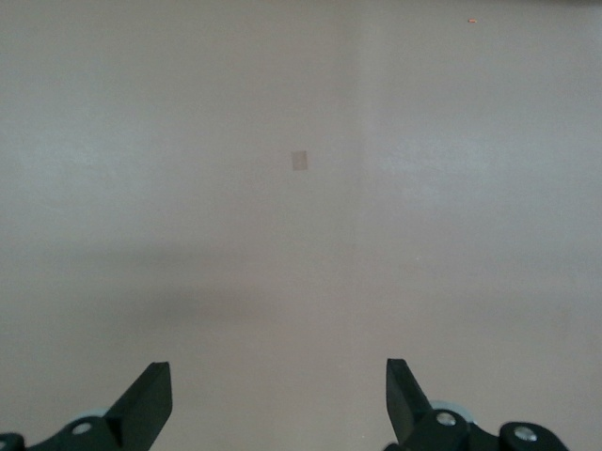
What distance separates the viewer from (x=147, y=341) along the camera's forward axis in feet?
1.953

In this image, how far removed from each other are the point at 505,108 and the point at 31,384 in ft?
2.906

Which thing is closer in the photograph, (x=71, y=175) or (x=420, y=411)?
(x=420, y=411)

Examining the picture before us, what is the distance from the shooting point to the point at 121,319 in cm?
59.1

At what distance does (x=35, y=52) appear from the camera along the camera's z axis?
0.544 metres

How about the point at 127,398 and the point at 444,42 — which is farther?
the point at 444,42

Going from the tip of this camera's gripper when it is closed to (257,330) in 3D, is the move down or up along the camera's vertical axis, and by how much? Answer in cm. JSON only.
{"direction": "down", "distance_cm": 10.3}

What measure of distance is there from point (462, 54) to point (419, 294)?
37.9 centimetres

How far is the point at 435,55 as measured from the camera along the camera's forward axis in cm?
55.1

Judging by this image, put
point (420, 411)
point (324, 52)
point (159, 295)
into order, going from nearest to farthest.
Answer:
1. point (420, 411)
2. point (324, 52)
3. point (159, 295)

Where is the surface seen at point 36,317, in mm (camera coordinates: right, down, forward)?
(-436, 143, 588)

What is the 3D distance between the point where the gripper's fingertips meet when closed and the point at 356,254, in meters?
0.430

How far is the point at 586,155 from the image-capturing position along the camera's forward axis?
569 millimetres

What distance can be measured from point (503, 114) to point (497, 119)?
0.043 ft

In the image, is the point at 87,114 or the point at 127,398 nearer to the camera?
the point at 127,398

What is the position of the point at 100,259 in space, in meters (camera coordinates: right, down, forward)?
(-0.326, 0.048, 0.579)

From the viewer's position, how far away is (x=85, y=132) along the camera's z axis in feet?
1.830

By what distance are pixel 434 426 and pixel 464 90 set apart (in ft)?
1.866

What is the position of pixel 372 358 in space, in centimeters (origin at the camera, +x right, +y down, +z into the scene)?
(11.3, 21.4, 60.2)

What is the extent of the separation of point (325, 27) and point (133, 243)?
448 mm

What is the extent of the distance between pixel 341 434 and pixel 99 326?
1.454 feet

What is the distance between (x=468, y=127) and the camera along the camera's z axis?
56.3 cm

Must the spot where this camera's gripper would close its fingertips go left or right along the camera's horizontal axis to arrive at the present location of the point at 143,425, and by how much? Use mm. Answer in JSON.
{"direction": "left", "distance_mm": 45}

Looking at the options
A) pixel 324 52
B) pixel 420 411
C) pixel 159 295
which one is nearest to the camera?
pixel 420 411

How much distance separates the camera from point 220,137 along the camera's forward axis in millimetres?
561

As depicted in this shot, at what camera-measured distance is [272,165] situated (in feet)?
1.858

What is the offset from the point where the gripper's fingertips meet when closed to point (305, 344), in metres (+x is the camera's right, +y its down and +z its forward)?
(0.012, 0.127, 0.435)
